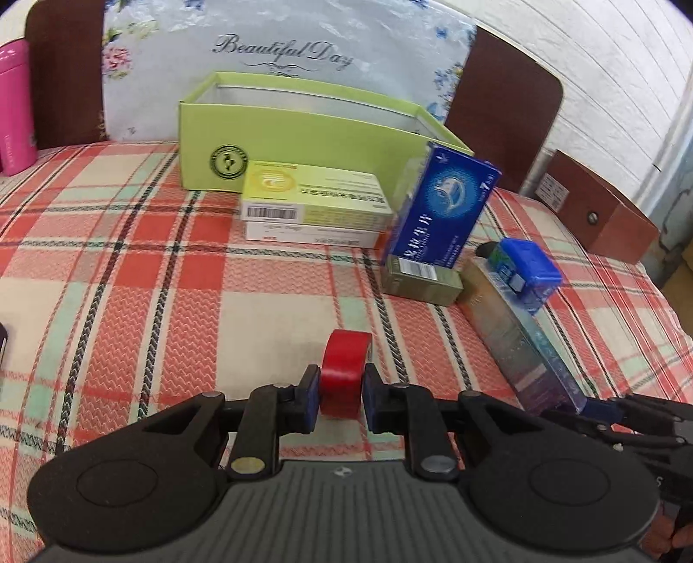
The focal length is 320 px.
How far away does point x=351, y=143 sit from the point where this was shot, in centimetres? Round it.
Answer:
approximately 26 cm
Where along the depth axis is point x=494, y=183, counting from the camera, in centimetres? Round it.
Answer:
approximately 21 cm
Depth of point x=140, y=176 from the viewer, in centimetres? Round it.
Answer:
approximately 27 cm
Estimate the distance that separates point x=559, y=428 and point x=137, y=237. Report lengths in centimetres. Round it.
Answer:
approximately 28 cm
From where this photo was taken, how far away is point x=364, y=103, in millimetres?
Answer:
approximately 372 mm
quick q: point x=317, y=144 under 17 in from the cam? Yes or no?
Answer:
yes
